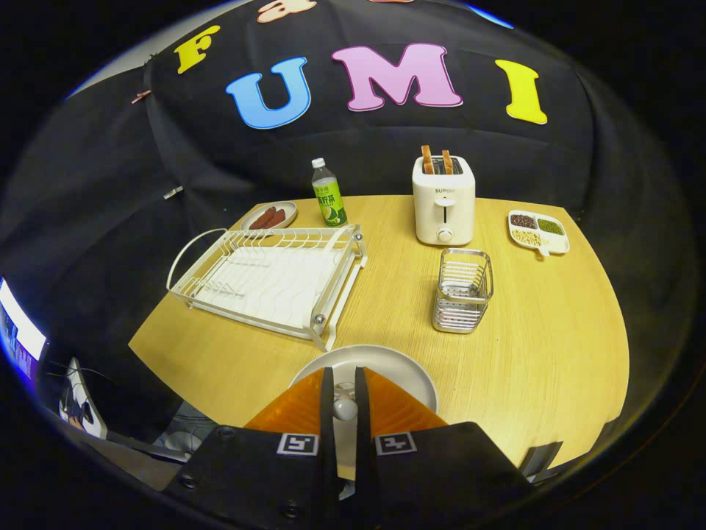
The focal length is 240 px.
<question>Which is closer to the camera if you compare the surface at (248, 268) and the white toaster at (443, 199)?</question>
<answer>Looks like the white toaster at (443, 199).</answer>
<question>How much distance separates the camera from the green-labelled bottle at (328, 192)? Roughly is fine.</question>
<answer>That's 55 centimeters.</answer>
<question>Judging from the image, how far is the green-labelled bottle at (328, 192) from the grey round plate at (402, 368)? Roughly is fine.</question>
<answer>46 centimeters or so.</answer>
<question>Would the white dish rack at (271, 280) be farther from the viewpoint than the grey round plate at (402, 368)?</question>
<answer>yes</answer>
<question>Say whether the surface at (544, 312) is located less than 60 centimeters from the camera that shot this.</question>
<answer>yes</answer>
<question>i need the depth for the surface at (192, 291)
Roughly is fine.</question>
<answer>51 centimeters, roughly.</answer>
